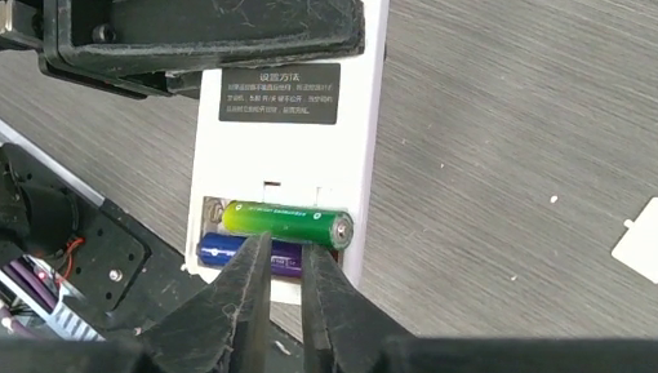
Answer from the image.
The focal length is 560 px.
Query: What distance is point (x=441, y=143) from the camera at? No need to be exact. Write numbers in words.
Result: four hundred twenty-six millimetres
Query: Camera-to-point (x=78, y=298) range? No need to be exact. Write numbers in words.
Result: four hundred eighty-six millimetres
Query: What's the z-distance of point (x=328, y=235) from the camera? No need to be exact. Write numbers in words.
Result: one hundred fifty millimetres
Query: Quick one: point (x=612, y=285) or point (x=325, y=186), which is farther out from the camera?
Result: point (x=612, y=285)
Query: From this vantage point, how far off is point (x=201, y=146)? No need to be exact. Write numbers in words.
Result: one hundred sixty-eight millimetres
